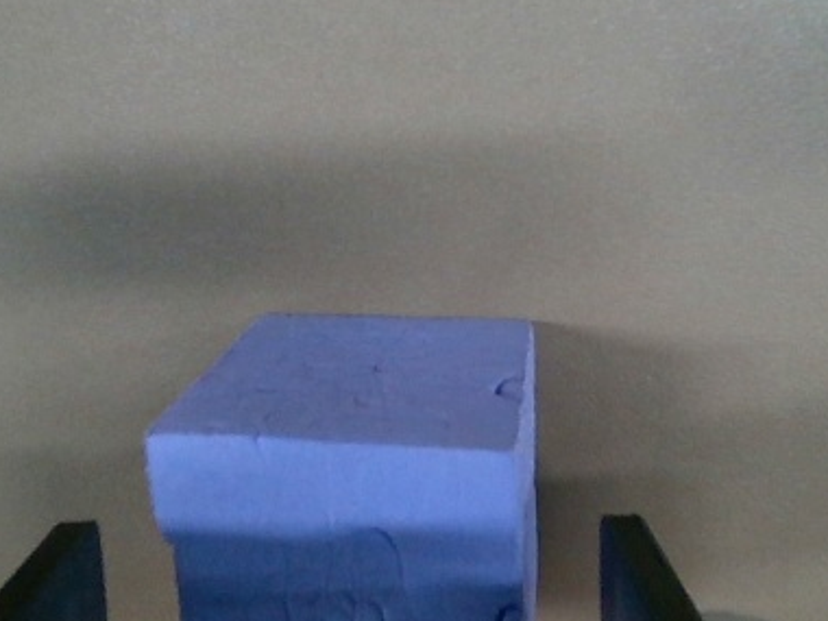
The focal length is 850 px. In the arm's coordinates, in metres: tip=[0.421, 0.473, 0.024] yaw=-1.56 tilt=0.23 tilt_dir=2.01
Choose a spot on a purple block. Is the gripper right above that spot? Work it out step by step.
Purple block: pixel (354, 548)
Spot straight below the gripper: (354, 528)
Error right in the picture ≈ 0.009 m
Error up in the picture ≈ 0.019 m (measured parallel to the ground, though from here the point appears below the landing spot)
Picture right, in the arm's axes = (cos(yaw), sin(yaw)) = (cos(-1.56), sin(-1.56)) = (0.011, -1.000)
Picture up, in the arm's axes = (-sin(yaw), cos(yaw)) = (1.000, 0.011)
Move = error right × picture right + error up × picture up = 0.009 × (0.011, -1.000) + 0.019 × (1.000, 0.011) = (0.019, -0.009) m
Goal = tip + move = (0.421, 0.473) + (0.019, -0.009) = (0.440, 0.464) m
Distance to move = √(0.019² + (-0.009)²) = 0.021 m
Lined up (within 0.02 m)? 0.021 ≥ 0.02, so no
